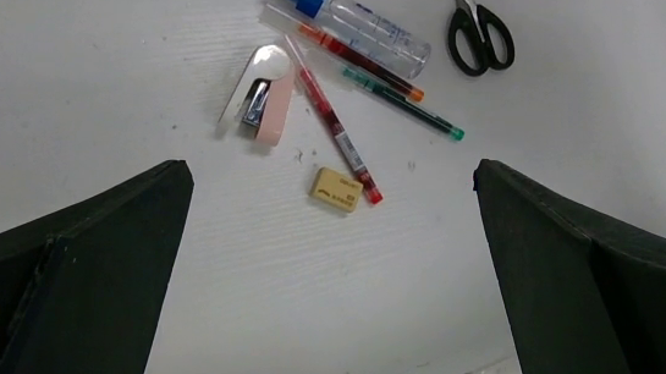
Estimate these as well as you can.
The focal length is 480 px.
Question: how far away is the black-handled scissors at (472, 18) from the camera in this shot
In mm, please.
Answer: 416

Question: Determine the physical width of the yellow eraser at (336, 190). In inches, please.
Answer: 0.9

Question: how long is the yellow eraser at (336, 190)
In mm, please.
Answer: 34

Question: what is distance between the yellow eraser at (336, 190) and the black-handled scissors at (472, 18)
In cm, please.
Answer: 19.5

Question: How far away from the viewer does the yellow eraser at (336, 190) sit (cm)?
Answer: 33.9

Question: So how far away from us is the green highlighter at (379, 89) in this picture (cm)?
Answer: 37.2

